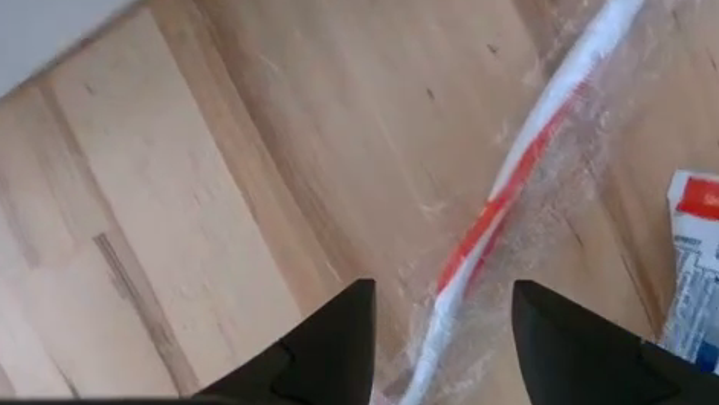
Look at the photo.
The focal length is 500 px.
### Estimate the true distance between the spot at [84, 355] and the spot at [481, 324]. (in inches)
Somewhere around 5.3 in.

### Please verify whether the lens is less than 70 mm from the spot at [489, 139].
Nope

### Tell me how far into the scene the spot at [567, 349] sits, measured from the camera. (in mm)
Roughly 74 mm from the viewpoint.

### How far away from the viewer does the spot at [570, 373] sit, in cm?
Depth: 7.3 cm.

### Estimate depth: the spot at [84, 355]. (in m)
I'd estimate 0.174 m.

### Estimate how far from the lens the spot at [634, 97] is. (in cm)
Roughly 12.1 cm from the viewpoint.

